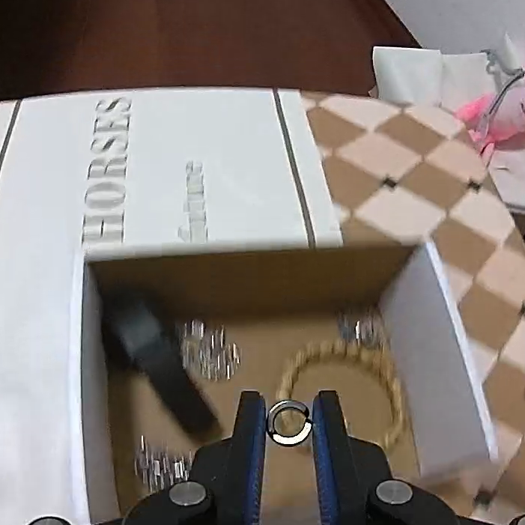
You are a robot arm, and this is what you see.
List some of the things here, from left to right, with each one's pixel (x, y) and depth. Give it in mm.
1. silver earring: [158, 469]; 220 mm
2. silver earring: [207, 351]; 257 mm
3. silver earring: [366, 329]; 283 mm
4. beaded bracelet: [376, 362]; 270 mm

